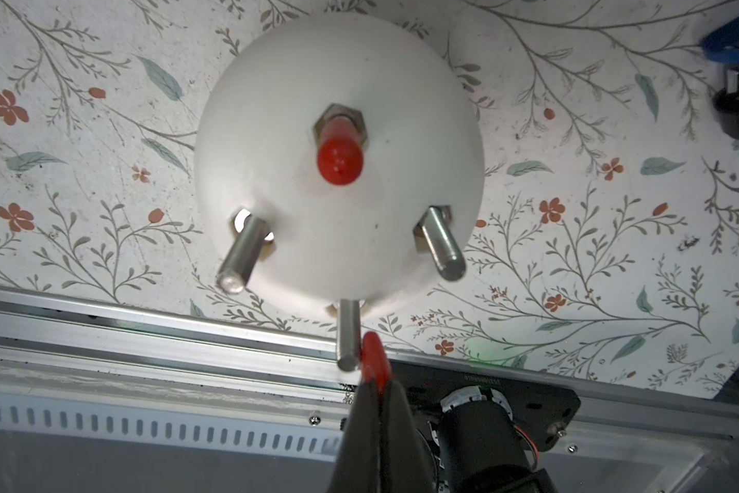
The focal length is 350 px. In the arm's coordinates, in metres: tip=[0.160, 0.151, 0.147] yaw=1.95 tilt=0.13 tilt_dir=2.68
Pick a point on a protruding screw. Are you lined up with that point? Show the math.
Protruding screw: at (235, 281)
Where the gripper would land: (366, 203)
Gap right in the picture: about -0.036 m
Gap up in the picture: about 0.036 m, ignoring height (the point only appears below the landing spot because of the viewpoint)
Picture right, in the arm's axes = (cos(yaw), sin(yaw)) = (cos(1.95), sin(1.95)) = (-0.370, 0.929)
Picture up, in the arm's axes = (-sin(yaw), cos(yaw)) = (-0.929, -0.370)
Move = gap right * picture right + gap up * picture up = -0.036 * (-0.370, 0.929) + 0.036 * (-0.929, -0.370) = (-0.020, -0.047) m
Target = tip + move = (0.160, 0.151) + (-0.020, -0.047) = (0.140, 0.104) m
Length of the move = sqrt((-0.020)^2 + (-0.047)^2) = 0.051 m
Lined up (within 0.02 m)? 0.051 >= 0.02, so no
